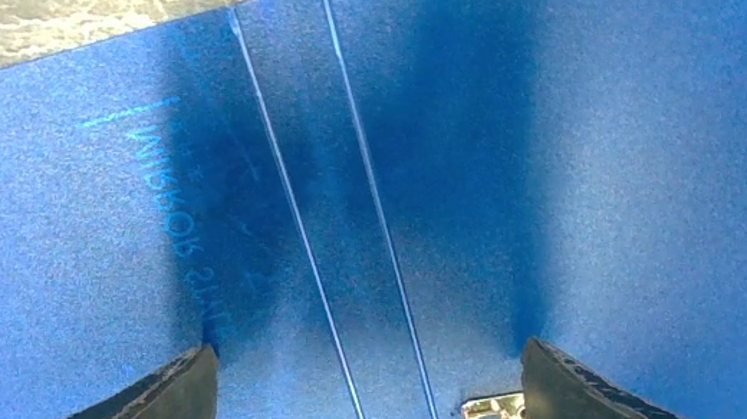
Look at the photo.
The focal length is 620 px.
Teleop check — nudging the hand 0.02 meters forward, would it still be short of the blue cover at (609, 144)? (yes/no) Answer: Yes.
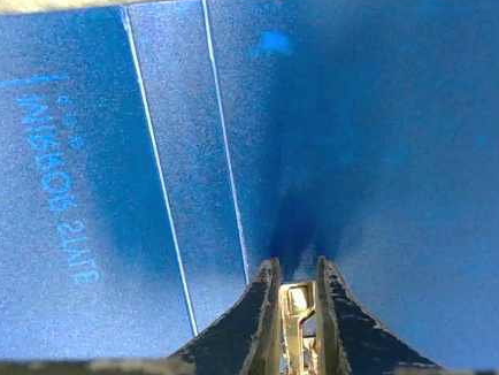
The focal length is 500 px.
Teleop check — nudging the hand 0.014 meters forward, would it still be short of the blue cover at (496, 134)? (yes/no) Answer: Yes.
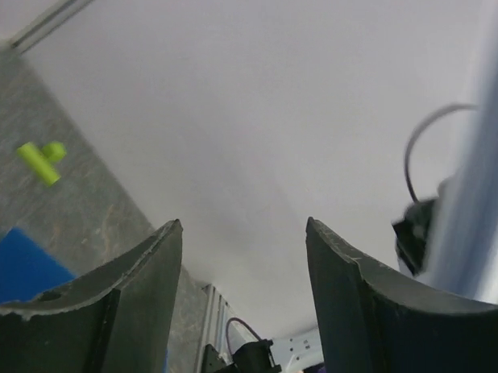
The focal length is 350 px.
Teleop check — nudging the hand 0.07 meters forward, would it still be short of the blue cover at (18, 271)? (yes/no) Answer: Yes.
